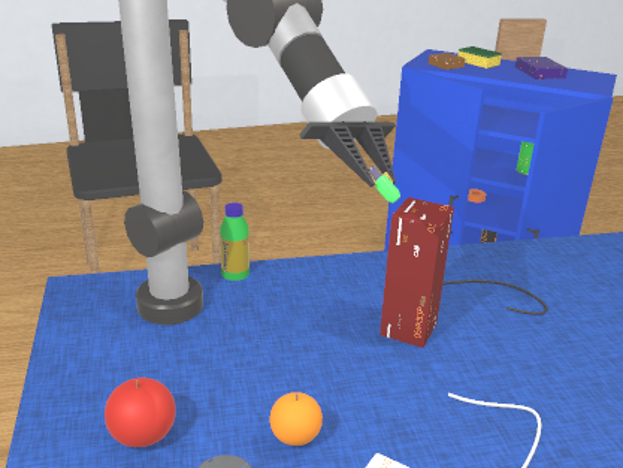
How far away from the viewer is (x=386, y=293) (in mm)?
1008

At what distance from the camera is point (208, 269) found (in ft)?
3.940

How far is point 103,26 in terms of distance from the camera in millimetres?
2162

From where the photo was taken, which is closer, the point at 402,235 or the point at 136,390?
the point at 136,390

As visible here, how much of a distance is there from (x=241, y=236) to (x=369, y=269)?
0.797 ft

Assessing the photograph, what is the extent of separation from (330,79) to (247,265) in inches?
19.89

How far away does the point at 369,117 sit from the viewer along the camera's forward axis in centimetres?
75.8

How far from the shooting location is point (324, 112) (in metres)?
0.731

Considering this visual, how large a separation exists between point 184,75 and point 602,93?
131.0 cm

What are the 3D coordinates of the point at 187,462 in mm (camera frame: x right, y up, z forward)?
(-147, -271, 808)

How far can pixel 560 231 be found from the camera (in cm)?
198.0

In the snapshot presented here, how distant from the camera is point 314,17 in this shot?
0.824 meters

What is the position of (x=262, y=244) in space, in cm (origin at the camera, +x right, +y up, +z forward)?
(-19.3, -4.1, 268.6)

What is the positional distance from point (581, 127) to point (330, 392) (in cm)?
124.4

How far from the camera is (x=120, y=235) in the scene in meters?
2.711

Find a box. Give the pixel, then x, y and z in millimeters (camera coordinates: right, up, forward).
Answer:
(416, 271), at (149, -53, 970)

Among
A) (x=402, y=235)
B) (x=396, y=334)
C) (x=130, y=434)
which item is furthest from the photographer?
(x=396, y=334)

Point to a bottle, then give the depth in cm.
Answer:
(235, 244), 114.0 cm
